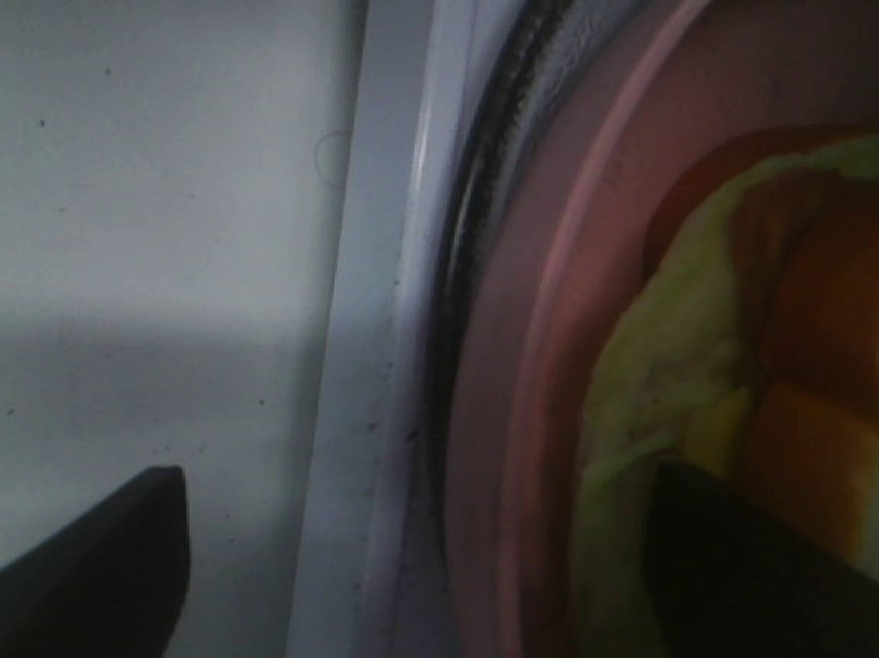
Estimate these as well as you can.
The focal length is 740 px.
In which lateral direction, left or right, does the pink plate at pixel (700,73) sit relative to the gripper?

Right, no doubt.

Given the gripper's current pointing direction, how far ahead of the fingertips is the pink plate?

Approximately 3.1 centimeters.

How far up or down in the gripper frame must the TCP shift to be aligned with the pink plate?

Moving 6.7 centimeters up aligns it.

